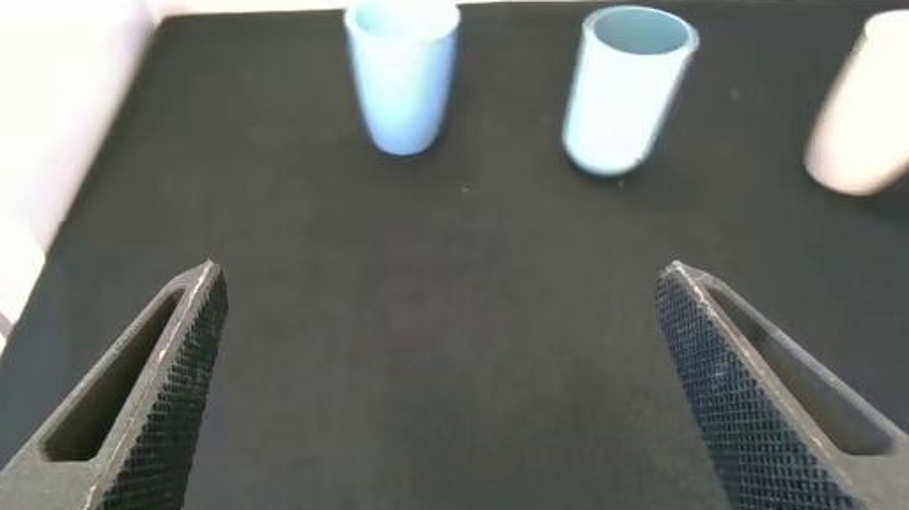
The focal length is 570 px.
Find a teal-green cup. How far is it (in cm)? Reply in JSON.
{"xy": [629, 89], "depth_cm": 37.6}
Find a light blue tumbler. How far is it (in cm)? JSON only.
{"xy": [401, 75], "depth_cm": 39.8}
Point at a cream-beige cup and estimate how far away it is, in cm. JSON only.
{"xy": [885, 101], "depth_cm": 36.3}
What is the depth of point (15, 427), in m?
0.325
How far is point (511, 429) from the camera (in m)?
0.311
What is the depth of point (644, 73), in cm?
36.4
